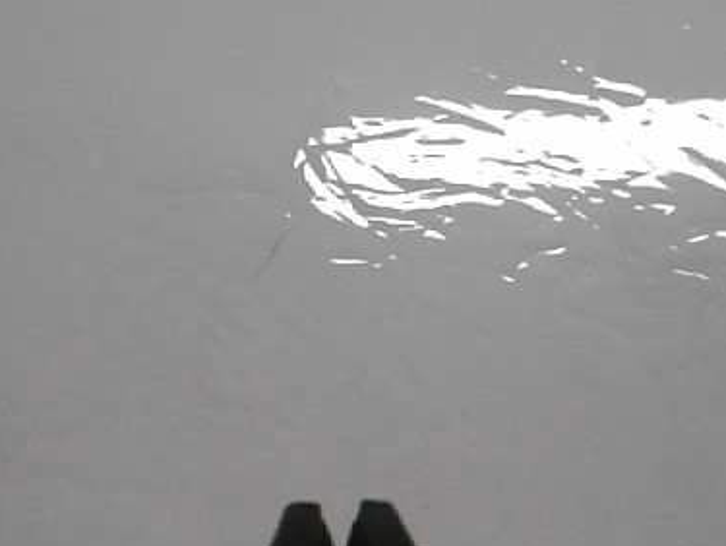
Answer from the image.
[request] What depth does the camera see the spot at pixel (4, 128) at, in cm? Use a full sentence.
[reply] The spot at pixel (4, 128) has a depth from the camera of 30.8 centimeters.
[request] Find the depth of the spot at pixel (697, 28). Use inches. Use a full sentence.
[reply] The spot at pixel (697, 28) is at a depth of 13.1 inches.
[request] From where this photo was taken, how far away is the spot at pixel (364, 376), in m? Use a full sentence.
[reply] The distance from the camera to the spot at pixel (364, 376) is 0.282 meters.
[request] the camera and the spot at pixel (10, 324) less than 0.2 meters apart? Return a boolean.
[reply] False
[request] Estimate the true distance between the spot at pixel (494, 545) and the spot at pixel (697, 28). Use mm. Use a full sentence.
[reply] The direct distance between the spot at pixel (494, 545) and the spot at pixel (697, 28) works out to 189 millimeters.
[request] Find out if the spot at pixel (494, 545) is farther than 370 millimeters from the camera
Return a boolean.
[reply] False
